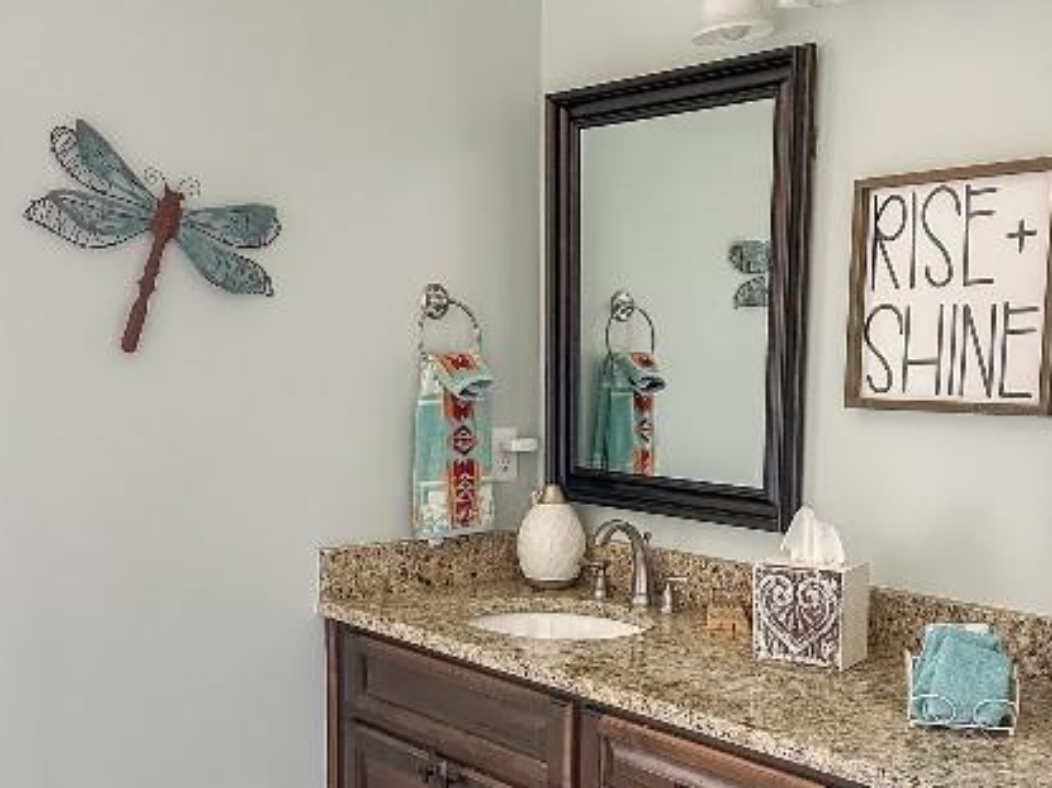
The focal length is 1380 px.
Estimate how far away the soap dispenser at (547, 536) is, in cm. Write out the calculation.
Edges: (552, 483), (552, 588)
Physical size ≈ 22.7 cm
Size in the image = 588 - 483 = 105 px
Distance = focal length · physical size / size in the image = 1380 · 22.7 / 105 = 298.3 cm
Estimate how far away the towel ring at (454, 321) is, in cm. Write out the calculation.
Edges: (439, 282), (439, 352)
Physical size ≈ 15.2 cm
Size in the image = 352 - 282 = 70 px
Distance = focal length · physical size / size in the image = 1380 · 15.2 / 70 = 299.7 cm
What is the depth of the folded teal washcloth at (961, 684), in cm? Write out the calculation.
Edges: (961, 622), (961, 732)
Physical size ≈ 15.9 cm
Size in the image = 732 - 622 = 110 px
Distance = focal length · physical size / size in the image = 1380 · 15.9 / 110 = 199.5 cm
